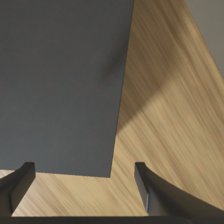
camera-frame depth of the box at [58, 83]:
15 cm.
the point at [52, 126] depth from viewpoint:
15 cm.
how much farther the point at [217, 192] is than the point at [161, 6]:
7 cm.
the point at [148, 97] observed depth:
24 cm.
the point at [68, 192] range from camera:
26 cm.
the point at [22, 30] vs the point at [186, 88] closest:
The point at [22, 30].
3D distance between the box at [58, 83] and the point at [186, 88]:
18 cm.
